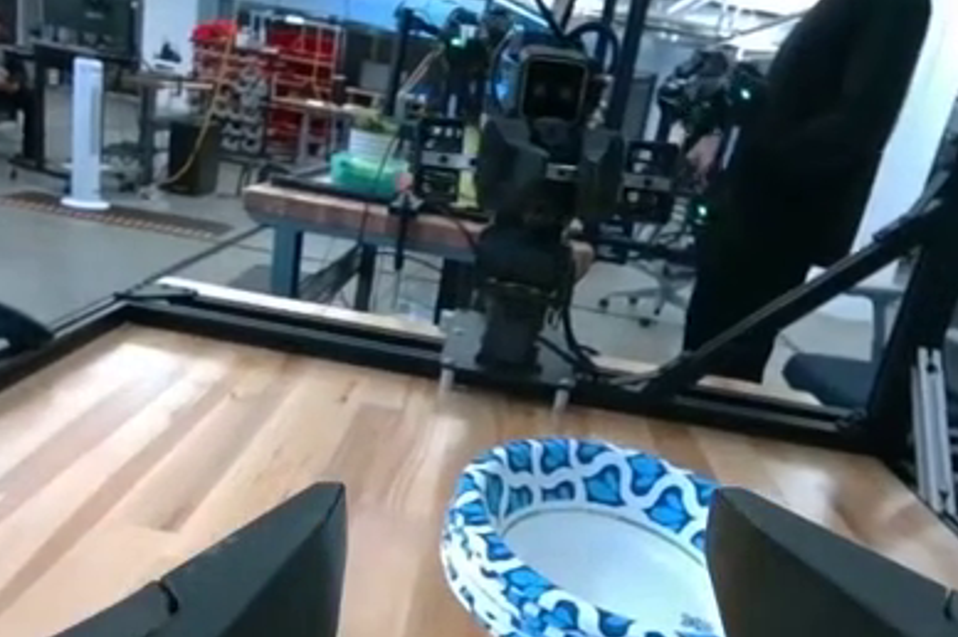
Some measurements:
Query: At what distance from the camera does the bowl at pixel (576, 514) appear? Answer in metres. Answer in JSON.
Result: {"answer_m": 0.461}
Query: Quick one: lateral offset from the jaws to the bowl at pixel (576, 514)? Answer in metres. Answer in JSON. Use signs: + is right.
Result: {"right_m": 0.050}
